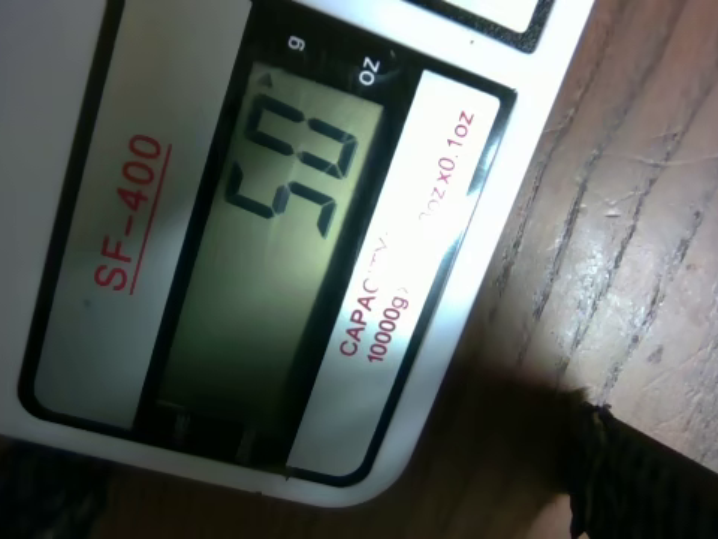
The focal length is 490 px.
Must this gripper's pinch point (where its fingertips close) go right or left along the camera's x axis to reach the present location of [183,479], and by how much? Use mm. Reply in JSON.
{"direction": "left", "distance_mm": 30}

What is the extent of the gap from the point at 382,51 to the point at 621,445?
75mm

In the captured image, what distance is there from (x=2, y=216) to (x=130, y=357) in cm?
2.7

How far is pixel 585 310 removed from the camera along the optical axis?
0.304ft

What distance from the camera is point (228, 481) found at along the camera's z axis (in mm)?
81

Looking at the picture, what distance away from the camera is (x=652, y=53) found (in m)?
0.09

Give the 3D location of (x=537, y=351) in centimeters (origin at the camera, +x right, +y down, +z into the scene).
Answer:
(3.4, 1.6, 9.4)

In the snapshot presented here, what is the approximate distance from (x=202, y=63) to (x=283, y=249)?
2.8cm

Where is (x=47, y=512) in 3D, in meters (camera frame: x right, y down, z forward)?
(-0.053, 0.041, 0.079)

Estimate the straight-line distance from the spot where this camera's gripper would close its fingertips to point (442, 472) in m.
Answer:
0.02

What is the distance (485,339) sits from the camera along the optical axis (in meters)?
0.09

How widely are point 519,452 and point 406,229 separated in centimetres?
5.4

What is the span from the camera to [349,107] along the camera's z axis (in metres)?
0.07

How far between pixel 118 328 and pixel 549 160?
0.08m

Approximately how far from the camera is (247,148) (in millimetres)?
69

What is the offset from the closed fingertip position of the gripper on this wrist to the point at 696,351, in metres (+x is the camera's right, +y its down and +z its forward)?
(0.070, -0.018, 0.000)

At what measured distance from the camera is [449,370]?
0.09 m

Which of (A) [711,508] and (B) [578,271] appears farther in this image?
(B) [578,271]

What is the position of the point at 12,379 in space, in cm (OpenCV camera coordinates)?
(-5.3, 1.7, 7.2)

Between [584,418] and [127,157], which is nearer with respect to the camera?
[127,157]

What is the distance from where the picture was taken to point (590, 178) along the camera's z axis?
0.09m

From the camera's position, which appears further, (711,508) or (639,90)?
(639,90)

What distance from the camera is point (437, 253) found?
0.251ft

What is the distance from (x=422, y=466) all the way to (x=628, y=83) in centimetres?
8.0
